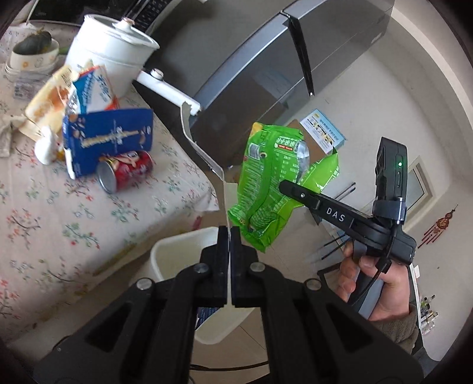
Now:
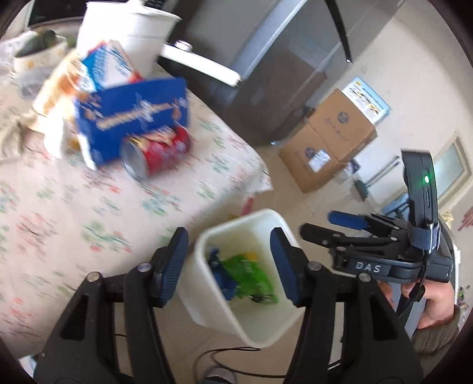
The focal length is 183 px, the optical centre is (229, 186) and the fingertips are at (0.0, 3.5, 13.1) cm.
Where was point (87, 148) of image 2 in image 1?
[70, 160]
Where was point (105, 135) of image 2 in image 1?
[85, 152]
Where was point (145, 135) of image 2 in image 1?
[117, 157]
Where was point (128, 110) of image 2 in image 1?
[106, 134]
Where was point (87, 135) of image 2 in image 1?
[71, 149]
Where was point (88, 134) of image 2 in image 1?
[72, 148]
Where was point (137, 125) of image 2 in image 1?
[110, 147]
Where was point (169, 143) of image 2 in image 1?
[134, 165]
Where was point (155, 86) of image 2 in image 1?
[129, 114]
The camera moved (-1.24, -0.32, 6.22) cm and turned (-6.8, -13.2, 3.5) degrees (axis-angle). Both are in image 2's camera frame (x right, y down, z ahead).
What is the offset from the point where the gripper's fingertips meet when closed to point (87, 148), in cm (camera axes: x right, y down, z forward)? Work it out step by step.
In image 1: (70, 160)
Lens distortion: too large to triangulate
Estimated depth ≈ 16.8 cm
Right of the camera ≈ -17.3 cm
Down from the camera ≈ -4.6 cm
Offset = (right, down, depth) − fingertips = (-17.3, -4.6, 16.8) − (0.0, 3.5, 13.1) = (-17.3, -8.1, 3.7) cm
Between the fingers? no
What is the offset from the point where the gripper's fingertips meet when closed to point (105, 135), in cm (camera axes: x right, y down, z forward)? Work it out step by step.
In image 1: (85, 152)
Lens distortion: too large to triangulate
Estimated depth ≈ 18.0 cm
Right of the camera ≈ -15.2 cm
Down from the camera ≈ -6.3 cm
Offset = (right, down, depth) − fingertips = (-15.2, -6.3, 18.0) − (0.0, 3.5, 13.1) = (-15.2, -9.8, 4.9) cm
Between the fingers? no
